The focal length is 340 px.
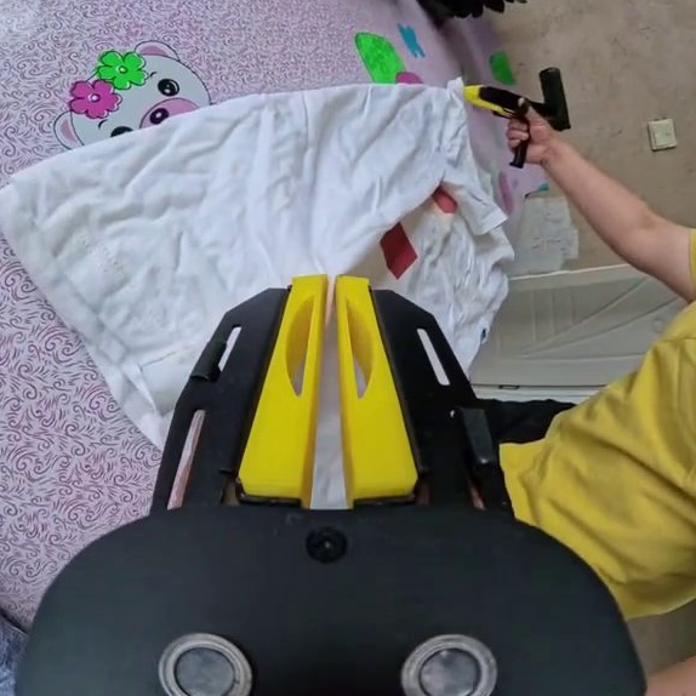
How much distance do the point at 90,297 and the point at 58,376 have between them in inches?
1.91

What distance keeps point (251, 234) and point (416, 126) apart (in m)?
0.323

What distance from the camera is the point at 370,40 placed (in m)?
0.352

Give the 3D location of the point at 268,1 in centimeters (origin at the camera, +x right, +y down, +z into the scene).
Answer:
(-8.3, -34.5, 22.3)

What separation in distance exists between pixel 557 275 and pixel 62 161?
1434mm

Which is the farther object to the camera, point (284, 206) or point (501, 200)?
point (501, 200)

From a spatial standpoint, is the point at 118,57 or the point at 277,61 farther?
the point at 277,61

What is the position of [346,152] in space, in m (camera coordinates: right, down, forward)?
(-0.001, -0.186, 0.292)

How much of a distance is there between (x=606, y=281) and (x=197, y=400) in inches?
61.25

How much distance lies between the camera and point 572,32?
57.6 centimetres

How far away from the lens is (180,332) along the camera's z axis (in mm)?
174

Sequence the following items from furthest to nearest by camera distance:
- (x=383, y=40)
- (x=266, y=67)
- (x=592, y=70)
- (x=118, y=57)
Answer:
(x=592, y=70)
(x=383, y=40)
(x=266, y=67)
(x=118, y=57)

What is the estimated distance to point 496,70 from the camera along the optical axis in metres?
0.777

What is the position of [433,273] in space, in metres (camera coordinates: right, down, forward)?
(0.110, -0.093, 0.420)

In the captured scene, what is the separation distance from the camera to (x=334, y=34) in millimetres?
296

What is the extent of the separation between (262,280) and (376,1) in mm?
553

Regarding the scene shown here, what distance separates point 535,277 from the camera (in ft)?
3.947

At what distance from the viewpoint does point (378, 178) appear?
31.8 cm

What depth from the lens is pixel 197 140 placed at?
0.176 metres

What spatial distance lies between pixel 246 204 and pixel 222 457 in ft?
0.616

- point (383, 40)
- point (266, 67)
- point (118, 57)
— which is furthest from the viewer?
point (383, 40)

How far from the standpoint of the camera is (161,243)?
0.541 ft
